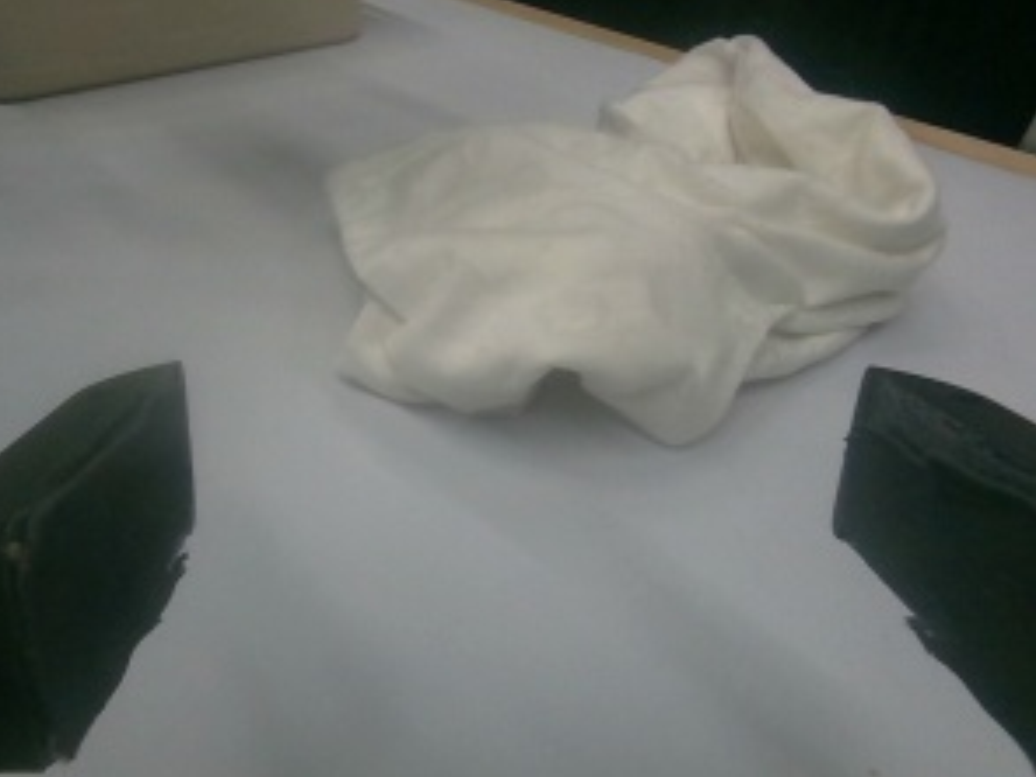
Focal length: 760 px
Query: Okay, and how long is the cloth at x=642, y=271? Give it in cm. No need to be exact.
Result: 19 cm
Query: Can you estimate how far the cloth at x=642, y=271 is from the bin at x=131, y=8? Give it in cm. No need to be exact.
Result: 33 cm
Query: Work out how far the bin at x=131, y=8 is from the camera's viewpoint. Give it in cm. No need to be exact.
Result: 40 cm
